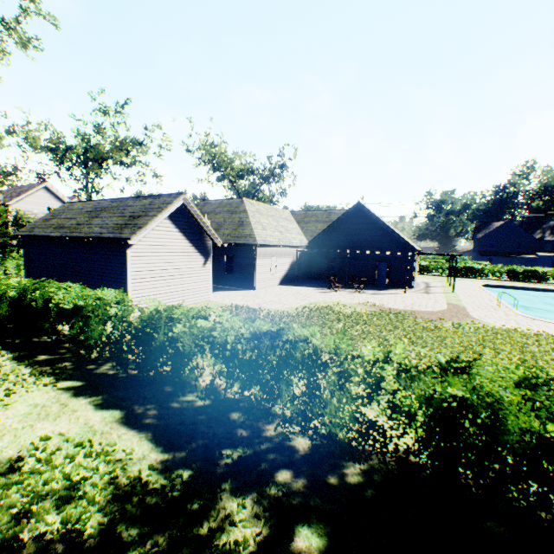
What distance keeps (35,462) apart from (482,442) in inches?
232

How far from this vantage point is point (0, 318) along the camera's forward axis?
10.8 m

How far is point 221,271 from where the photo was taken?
22.3 meters

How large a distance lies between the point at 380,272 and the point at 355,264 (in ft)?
8.14

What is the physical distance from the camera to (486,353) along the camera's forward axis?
9195 millimetres

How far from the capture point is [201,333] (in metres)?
5.70

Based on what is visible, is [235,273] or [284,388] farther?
[235,273]

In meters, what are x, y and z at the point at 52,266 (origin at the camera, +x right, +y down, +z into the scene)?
(-12.29, -0.59, 15.16)

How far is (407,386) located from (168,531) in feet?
10.9

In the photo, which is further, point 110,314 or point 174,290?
point 174,290

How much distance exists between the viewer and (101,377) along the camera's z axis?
21.6 feet

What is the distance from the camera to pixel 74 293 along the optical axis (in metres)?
8.32

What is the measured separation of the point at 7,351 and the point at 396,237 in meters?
25.4

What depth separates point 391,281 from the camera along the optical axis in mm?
25484

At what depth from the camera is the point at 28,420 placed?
4793 mm

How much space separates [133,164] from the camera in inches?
1177

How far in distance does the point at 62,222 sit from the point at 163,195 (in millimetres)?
6640

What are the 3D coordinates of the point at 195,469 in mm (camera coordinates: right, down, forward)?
(-1177, 2770, 3984)

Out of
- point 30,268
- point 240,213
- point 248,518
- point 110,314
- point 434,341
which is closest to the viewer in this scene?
point 248,518

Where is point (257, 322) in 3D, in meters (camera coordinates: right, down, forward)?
(-0.41, 0.96, 5.84)

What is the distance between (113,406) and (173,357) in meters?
1.37

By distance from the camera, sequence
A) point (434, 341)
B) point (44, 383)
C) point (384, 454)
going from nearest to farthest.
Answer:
point (384, 454)
point (44, 383)
point (434, 341)

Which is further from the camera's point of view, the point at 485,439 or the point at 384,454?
the point at 384,454
